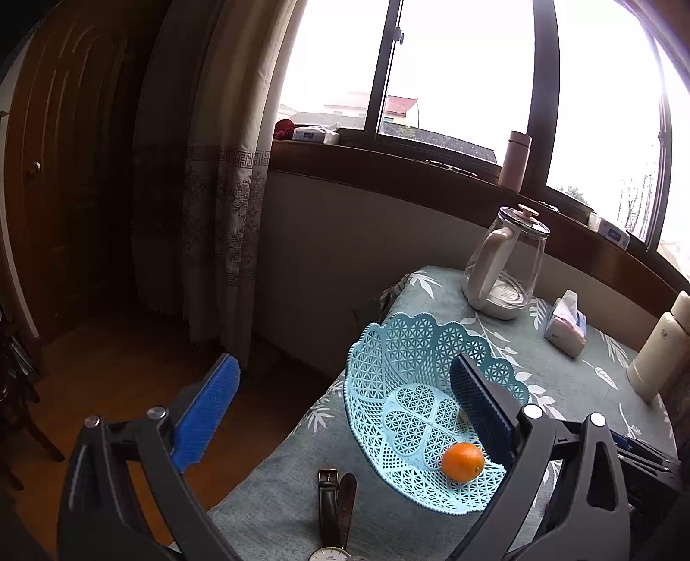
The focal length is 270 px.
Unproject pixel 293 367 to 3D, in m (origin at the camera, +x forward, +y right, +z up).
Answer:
(1.159, -0.222, -0.383)

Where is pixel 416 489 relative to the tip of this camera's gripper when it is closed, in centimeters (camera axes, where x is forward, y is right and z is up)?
(2.5, 5.8, -12.6)

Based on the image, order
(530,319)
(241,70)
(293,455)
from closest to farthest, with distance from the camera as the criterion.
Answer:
(293,455) → (530,319) → (241,70)

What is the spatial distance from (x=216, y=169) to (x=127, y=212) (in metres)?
0.742

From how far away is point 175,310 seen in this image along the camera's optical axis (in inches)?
46.49

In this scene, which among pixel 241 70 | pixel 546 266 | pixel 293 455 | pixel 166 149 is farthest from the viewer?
pixel 166 149

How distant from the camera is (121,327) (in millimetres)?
1059

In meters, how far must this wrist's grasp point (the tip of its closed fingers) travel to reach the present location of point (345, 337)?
0.829

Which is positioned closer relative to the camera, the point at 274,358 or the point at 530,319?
the point at 530,319

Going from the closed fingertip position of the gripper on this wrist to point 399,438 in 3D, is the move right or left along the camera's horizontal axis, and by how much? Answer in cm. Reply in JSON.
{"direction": "right", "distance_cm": 5.2}

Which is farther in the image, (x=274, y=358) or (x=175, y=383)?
(x=274, y=358)

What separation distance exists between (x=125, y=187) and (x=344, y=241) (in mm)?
1194

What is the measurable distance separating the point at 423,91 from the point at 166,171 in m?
1.057

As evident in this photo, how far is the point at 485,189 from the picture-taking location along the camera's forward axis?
22.39 inches

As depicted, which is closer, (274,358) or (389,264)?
(389,264)

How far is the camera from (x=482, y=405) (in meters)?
0.079

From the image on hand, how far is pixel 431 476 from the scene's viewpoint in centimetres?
17.9

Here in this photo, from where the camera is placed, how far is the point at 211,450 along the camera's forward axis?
2.382 feet

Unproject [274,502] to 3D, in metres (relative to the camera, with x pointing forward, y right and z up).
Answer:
(0.147, -0.052, -0.169)

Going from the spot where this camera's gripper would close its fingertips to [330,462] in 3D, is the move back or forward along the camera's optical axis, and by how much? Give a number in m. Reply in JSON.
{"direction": "forward", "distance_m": 0.056}

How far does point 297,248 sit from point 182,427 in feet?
2.834

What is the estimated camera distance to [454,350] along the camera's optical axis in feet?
0.948

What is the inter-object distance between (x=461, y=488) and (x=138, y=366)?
1.297 metres

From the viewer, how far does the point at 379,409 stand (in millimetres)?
234

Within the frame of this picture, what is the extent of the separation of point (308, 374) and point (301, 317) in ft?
0.999

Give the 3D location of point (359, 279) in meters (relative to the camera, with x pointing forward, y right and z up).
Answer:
(0.833, 0.052, 0.012)

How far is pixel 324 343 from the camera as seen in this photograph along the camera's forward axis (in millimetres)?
1007
